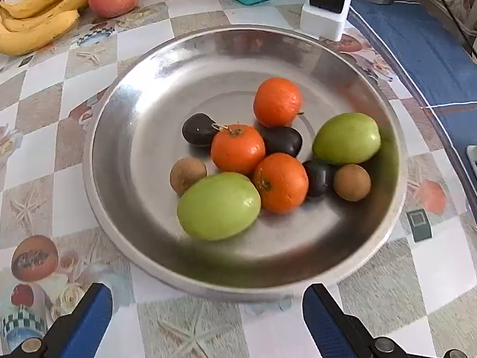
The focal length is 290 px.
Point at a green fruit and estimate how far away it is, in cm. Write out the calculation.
Position in the image: (220, 205)
Endpoints: (181, 225), (255, 188)
Size in the image = sqrt((255 - 181)**2 + (225 - 188)**2) = 83 px
Real size ~ 5.0 cm
Distance from the camera = focal length * real size / size in the image = 290 * 5.0 / 83 = 17.5 cm
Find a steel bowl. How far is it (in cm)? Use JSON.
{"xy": [212, 70], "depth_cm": 24.3}
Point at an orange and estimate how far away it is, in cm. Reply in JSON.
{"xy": [277, 102], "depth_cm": 18.7}
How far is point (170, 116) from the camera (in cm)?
23.3
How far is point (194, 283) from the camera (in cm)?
15.1
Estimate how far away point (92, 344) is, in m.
0.087
